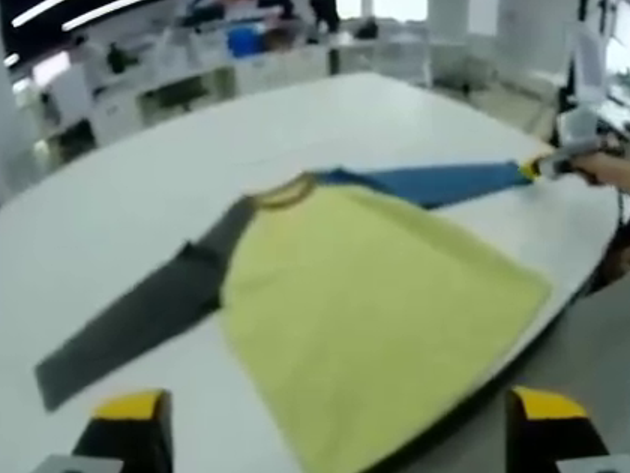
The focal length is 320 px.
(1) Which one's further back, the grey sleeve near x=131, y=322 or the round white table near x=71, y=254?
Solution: the round white table
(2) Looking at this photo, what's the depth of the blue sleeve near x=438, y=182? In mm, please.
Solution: Roughly 545 mm from the viewpoint.
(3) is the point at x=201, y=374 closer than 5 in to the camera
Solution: no
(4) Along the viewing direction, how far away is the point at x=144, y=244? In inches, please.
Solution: About 19.2 in.
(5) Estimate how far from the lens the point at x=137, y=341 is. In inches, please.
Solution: 13.3 in.
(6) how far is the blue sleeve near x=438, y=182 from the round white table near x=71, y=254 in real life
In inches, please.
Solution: Roughly 28.2 in in a straight line.
